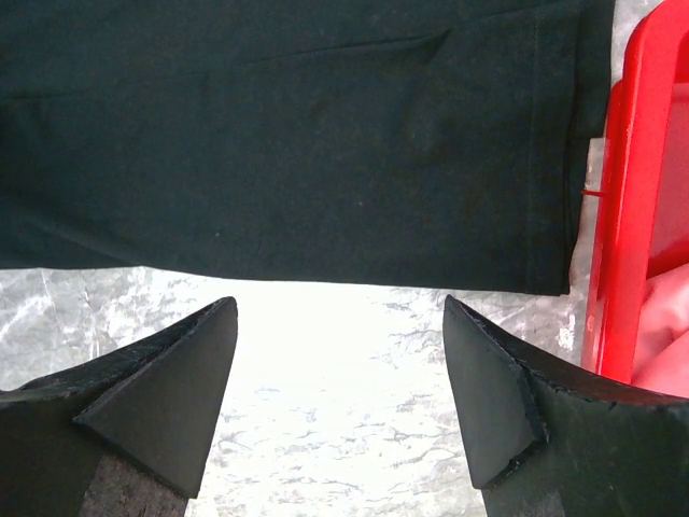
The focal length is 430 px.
(1) If you ran np.fliplr on the photo, which side would the red plastic bin at (642, 228) appear on, left or right?
Solution: left
(2) Sliding the red plastic bin at (642, 228) straight sideways out of the frame, which way is the shorter trip, right or left?
Solution: right
